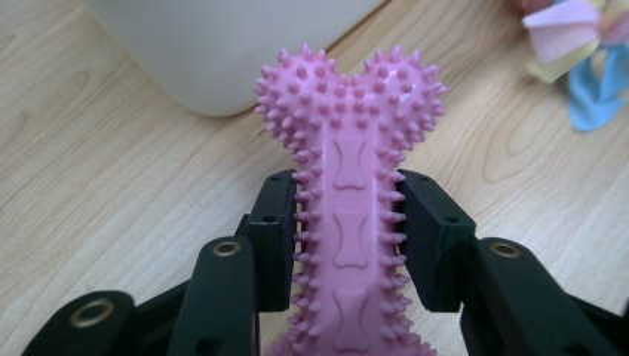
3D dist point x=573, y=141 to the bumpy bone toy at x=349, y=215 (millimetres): 167
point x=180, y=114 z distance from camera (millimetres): 189
